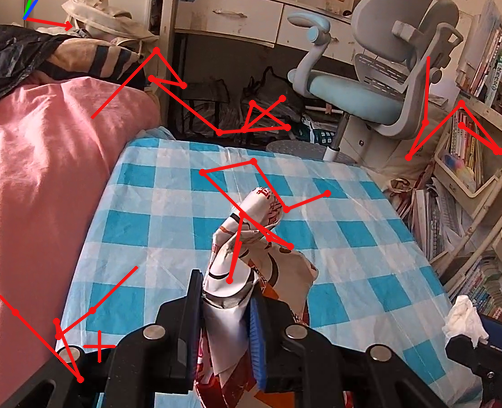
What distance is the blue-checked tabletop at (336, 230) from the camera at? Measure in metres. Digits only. 0.406
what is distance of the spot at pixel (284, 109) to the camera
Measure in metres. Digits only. 1.503
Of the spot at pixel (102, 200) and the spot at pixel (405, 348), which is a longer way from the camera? spot at pixel (102, 200)
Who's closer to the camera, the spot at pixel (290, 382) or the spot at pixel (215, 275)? spot at pixel (290, 382)
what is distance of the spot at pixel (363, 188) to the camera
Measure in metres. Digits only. 0.522
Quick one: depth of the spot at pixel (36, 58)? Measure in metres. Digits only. 0.424
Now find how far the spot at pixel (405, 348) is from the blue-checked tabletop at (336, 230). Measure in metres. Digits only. 0.200
